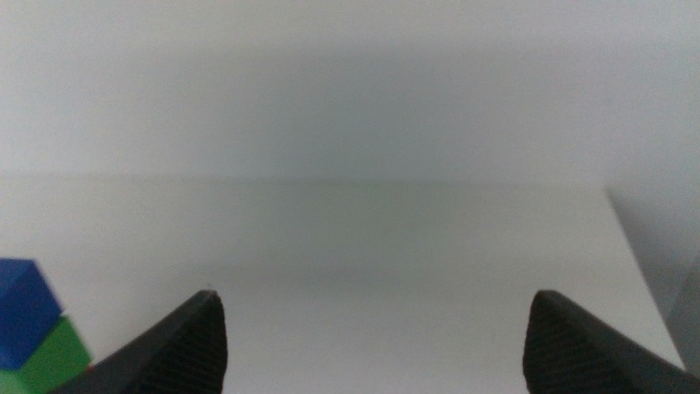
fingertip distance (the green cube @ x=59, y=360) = 32 centimeters
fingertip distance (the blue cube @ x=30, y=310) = 30 centimeters
